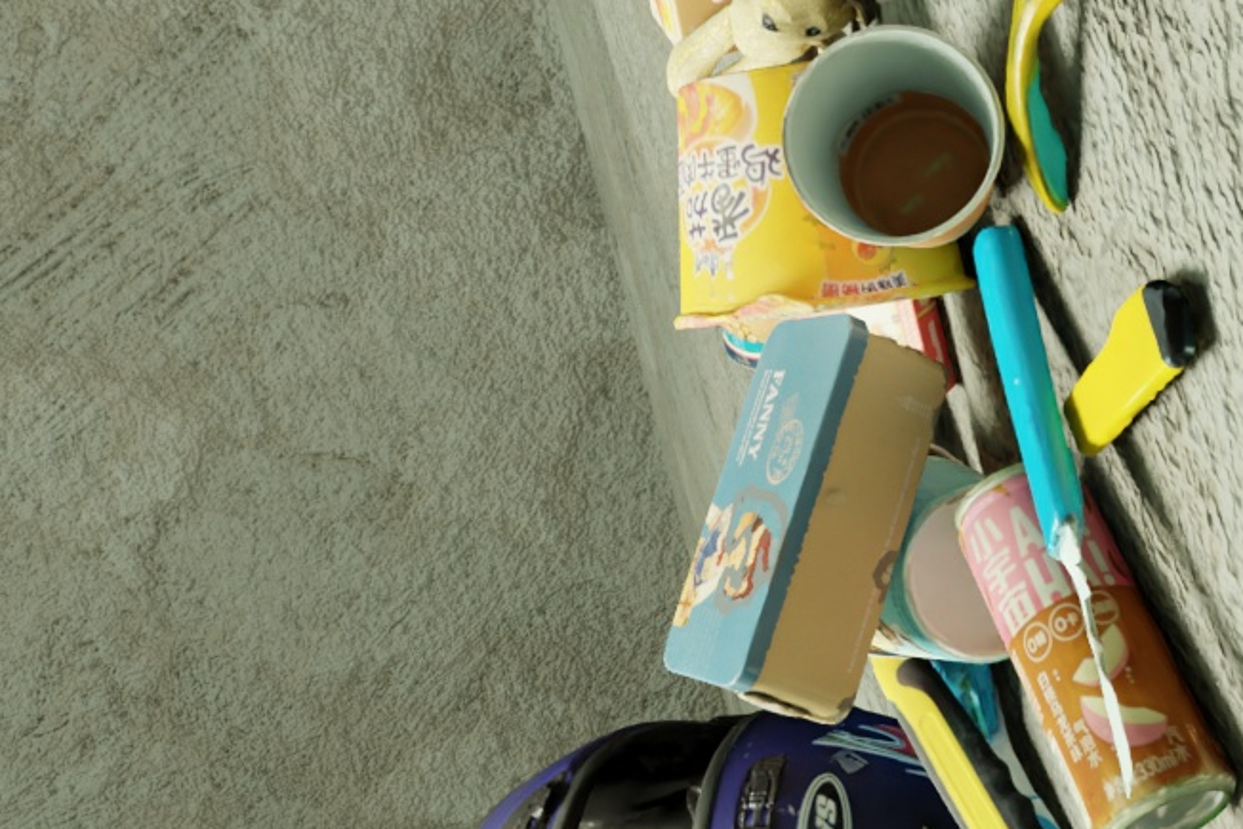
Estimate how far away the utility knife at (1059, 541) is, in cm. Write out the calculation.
Edges: (990, 227), (1131, 797)
Real size across the view ≈ 22.2 cm
Apparent size = √((1131 - 990)² + (797 - 227)²) = 587 px
Focal length ≈ 1750 px
Distance from the camera = focal length · real size / apparent size = 1750 · 22.2 / 587 = 66.2 cm
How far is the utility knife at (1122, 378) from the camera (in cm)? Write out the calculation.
Edges: (1190, 301), (1068, 426)
Real size across the view ≈ 6.2 cm
Apparent size = √((1190 - 1068)² + (426 - 301)²) = 175 px
Distance from the camera = focal length · real size / apparent size = 1750 · 6.2 / 175 = 62.0 cm
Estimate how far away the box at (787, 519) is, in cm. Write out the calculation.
Edges: (865, 324), (746, 700)
Real size across the view ≈ 17.5 cm
Apparent size = √((865 - 746)² + (700 - 324)²) = 394 px
Distance from the camera = focal length · real size / apparent size = 1750 · 17.5 / 394 = 77.7 cm
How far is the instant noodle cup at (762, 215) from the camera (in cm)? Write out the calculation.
Edges: (680, 281), (973, 283)
Real size across the view ≈ 13.3 cm
Apparent size = √((973 - 680)² + (283 - 281)²) = 293 px
Distance from the camera = focal length · real size / apparent size = 1750 · 13.3 / 293 = 79.4 cm
